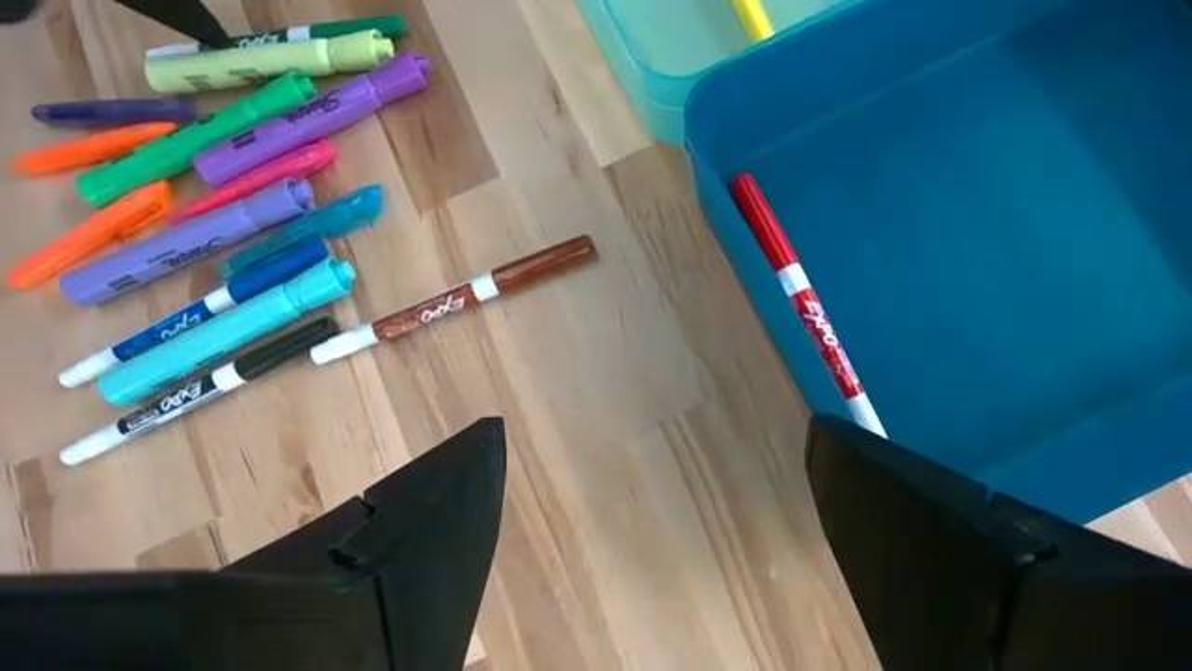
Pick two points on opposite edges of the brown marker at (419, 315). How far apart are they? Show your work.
Physical size ≈ 13.5 cm
Edges: (313, 359), (592, 244)
Size in pixels = √((592 - 313)² + (359 - 244)²) = 302 px
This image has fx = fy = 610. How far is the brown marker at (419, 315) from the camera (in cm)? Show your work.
Depth = focal length · physical size / size in pixels = 610 · 13.5 / 302 = 27.3 cm
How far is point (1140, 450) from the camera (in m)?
0.199
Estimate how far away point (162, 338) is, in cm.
27.4
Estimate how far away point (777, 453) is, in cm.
25.0
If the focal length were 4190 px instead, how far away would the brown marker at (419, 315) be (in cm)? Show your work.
Depth = focal length · physical size / size in pixels = 4190 · 13.5 / 302 = 187.3 cm
